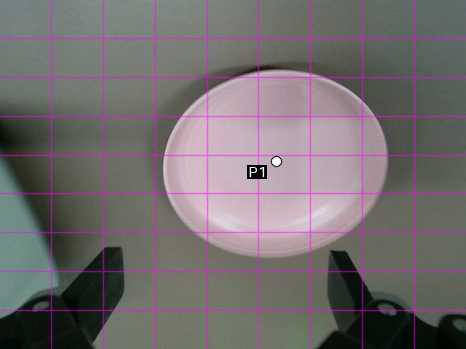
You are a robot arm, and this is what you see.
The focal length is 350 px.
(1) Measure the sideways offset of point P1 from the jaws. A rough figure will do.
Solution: Right 35 millimetres.
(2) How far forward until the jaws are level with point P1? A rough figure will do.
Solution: 162 millimetres.
